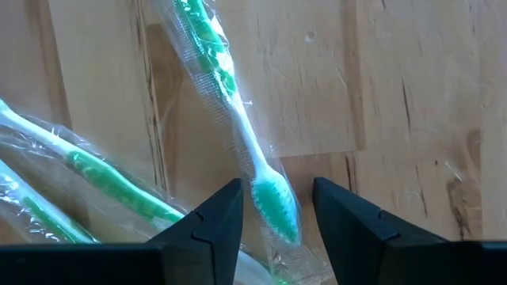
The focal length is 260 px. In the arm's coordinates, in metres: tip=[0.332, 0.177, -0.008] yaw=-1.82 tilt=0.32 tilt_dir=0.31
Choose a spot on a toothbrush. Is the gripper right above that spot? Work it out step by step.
Toothbrush: at (273, 197)
Spot straight below the gripper: (283, 185)
Error right in the image ≈ -0.003 m
Error up in the image ≈ -0.002 m
Image right, in the arm's axes = (cos(yaw), sin(yaw)) = (cos(-1.82), sin(-1.82)) = (-0.247, -0.969)
Image up, in the arm's axes = (-sin(yaw), cos(yaw)) = (0.969, -0.247)
Move = error right * image right + error up * image up = -0.003 * (-0.247, -0.969) + (-0.002) * (0.969, -0.247) = (-0.001, 0.003) m
New position = tip + move = (0.332, 0.177) + (-0.001, 0.003) = (0.331, 0.180) m
Distance to move = sqrt((-0.001)^2 + 0.003^2) = 0.003 m
Lined up (within 0.02 m)? 0.003 < 0.02, so yes
